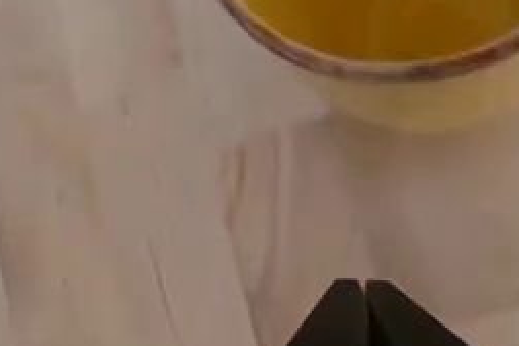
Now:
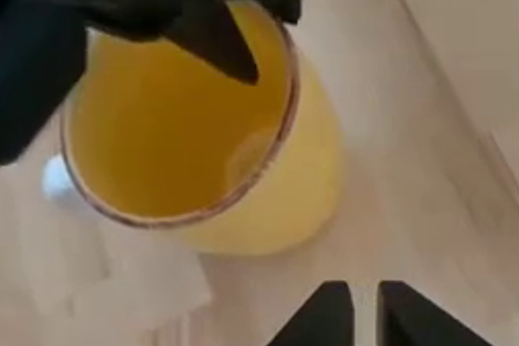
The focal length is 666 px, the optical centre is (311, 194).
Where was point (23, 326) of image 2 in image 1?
[58, 121]
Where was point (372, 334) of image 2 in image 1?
out of view
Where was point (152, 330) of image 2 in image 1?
[240, 142]
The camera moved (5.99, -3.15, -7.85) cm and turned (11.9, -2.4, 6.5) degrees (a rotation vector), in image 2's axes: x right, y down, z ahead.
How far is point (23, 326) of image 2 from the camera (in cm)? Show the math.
Match in image 1: (58, 121)
Lens distortion: small
With the camera's turn undone = (58, 121) rotated by (-11.9, 2.4, -6.5) degrees = (90, 287)
Disparity in x = 90 - 23 = 67 px
Pixels from centre = 90 - 311 = -221 px
Depth = (focal length × move right - pixels from centre × move ahead) / disparity = (666 × 5.99 - (-221) × (-7.85)) / 67 = (3989.34 - 1734.85) / 67 = 2254.49 / 67 = 33.6 cm
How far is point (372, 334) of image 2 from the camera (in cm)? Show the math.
Match in image 1: out of view, so can't triangulate
Depth by eye ≈ 27.9 cm
